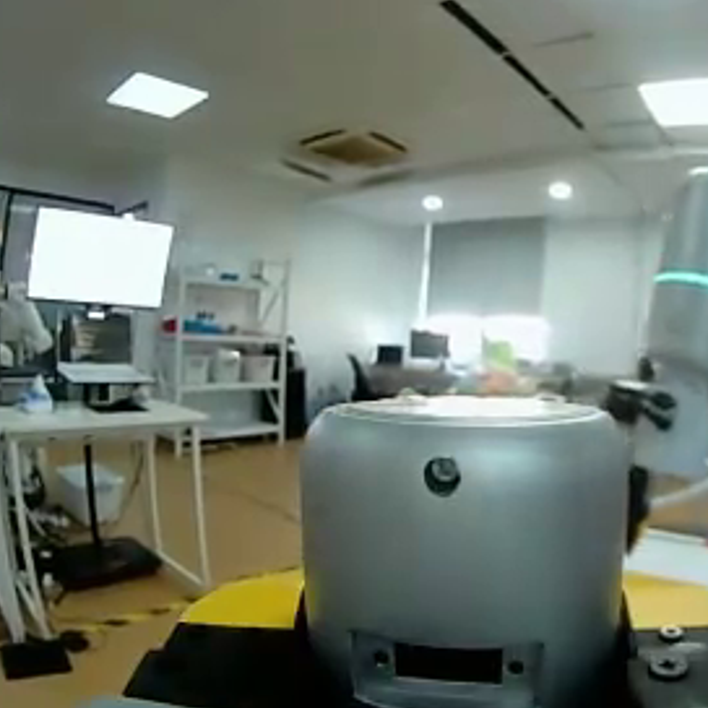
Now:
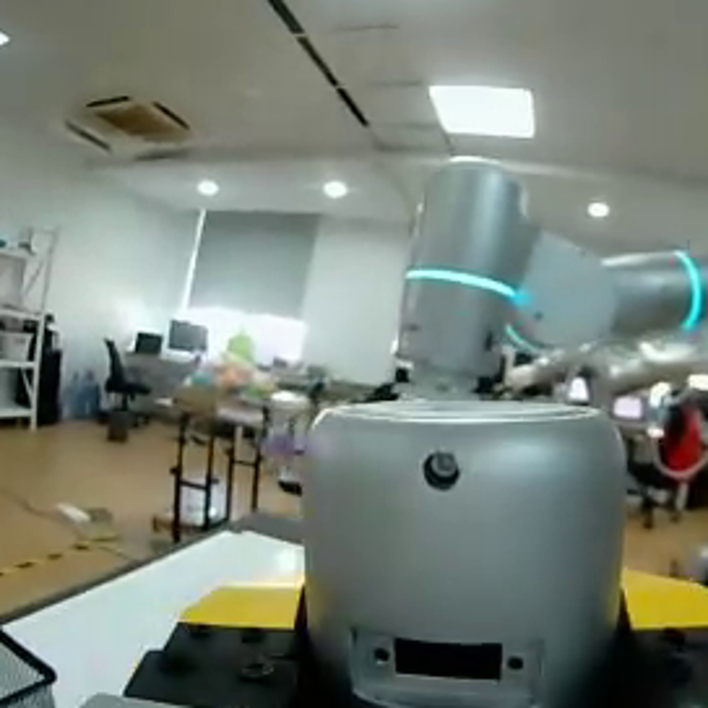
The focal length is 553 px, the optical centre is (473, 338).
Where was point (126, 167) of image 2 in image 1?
[349, 194]
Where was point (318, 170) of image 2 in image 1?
[540, 175]
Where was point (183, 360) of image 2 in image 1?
[426, 367]
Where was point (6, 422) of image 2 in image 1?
[253, 439]
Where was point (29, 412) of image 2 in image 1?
[277, 428]
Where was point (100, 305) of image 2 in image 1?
[339, 324]
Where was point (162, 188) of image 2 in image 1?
[387, 209]
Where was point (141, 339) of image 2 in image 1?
[382, 351]
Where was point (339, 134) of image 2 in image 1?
[556, 139]
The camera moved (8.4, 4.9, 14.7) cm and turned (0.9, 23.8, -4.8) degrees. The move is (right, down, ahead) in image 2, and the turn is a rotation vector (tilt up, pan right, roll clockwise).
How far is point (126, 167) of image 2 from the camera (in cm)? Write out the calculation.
Same point in image 1: (349, 194)
Lens distortion: too large to triangulate
Depth by eye ≈ 432.0 cm
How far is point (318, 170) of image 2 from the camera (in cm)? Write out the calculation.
Same point in image 1: (540, 175)
Lens distortion: too large to triangulate
Depth by eye ≈ 430.1 cm
